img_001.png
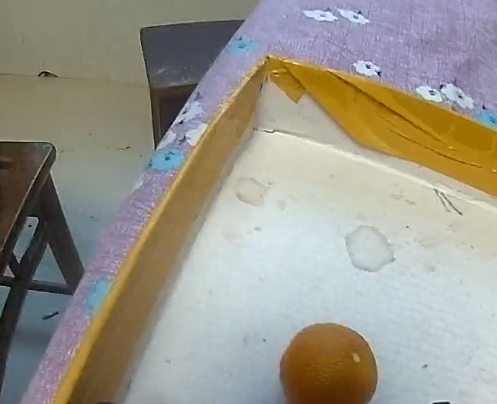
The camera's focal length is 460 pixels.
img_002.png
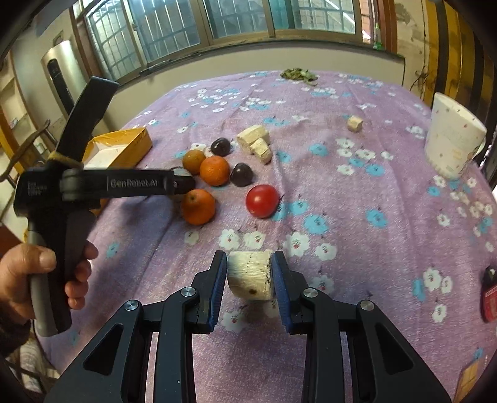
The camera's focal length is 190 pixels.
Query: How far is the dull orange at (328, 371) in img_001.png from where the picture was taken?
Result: About 122 mm.
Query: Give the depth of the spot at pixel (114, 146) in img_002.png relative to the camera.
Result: About 359 mm.
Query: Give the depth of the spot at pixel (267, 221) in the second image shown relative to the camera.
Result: About 173 mm.
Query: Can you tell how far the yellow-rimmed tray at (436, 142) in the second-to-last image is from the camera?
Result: About 215 mm.
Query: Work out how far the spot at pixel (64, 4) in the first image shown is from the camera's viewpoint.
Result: About 1366 mm.
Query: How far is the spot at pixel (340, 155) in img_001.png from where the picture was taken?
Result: About 231 mm.
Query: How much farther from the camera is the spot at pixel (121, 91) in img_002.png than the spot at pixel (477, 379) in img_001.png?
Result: 1109 mm.
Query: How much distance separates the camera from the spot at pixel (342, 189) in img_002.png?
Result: About 183 mm.
